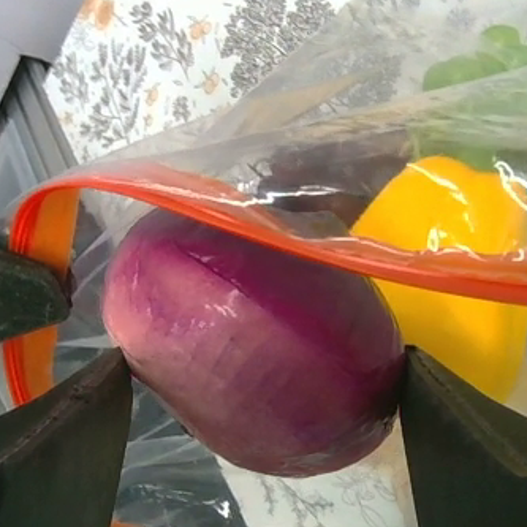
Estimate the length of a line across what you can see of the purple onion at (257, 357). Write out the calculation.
Physical size: about 6.7 cm
Edge pixels: (104, 306), (396, 403)
Apparent size = sqrt((396 - 104)^2 + (403 - 306)^2) = 308 px
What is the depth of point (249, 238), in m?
0.113
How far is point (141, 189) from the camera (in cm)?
11.5
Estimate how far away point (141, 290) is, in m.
0.127
